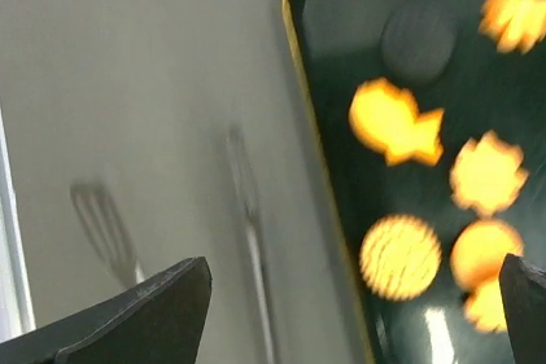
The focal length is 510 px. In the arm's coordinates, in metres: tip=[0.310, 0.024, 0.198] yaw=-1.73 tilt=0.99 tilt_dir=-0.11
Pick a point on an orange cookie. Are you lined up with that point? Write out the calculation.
Orange cookie: pixel (401, 249)
Going straight down, the gripper lands at: (375, 267)
Offset right in the picture ≈ 0.015 m
Offset up in the picture ≈ 0.012 m
Picture right, in the arm's axes = (cos(yaw), sin(yaw)) = (cos(-1.73), sin(-1.73)) = (-0.159, -0.987)
Picture up, in the arm's axes = (-sin(yaw), cos(yaw)) = (0.987, -0.159)
Move = offset right × picture right + offset up × picture up = 0.015 × (-0.159, -0.987) + 0.012 × (0.987, -0.159) = (0.009, -0.017) m
Goal = tip + move = (0.310, 0.024) + (0.009, -0.017) = (0.319, 0.007) m
Length of the move = √(0.009² + (-0.017)²) = 0.019 m
Lined up (within 0.02 m)? 0.019 < 0.02, so yes
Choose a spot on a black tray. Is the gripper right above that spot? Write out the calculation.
Black tray: pixel (542, 97)
Going straight down, the gripper lands at: (375, 267)
Offset right in the picture ≈ 0.106 m
Offset up in the picture ≈ 0.107 m
Picture right, in the arm's axes = (cos(yaw), sin(yaw)) = (cos(-1.73), sin(-1.73)) = (-0.159, -0.987)
Picture up, in the arm's axes = (-sin(yaw), cos(yaw)) = (0.987, -0.159)
Move = offset right × picture right + offset up × picture up = 0.106 × (-0.159, -0.987) + 0.107 × (0.987, -0.159) = (0.089, -0.122) m
Goal = tip + move = (0.310, 0.024) + (0.089, -0.122) = (0.399, -0.098) m
Length of the move = √(0.089² + (-0.122)²) = 0.151 m
Lined up (within 0.02 m)? 0.151 ≥ 0.02, so no
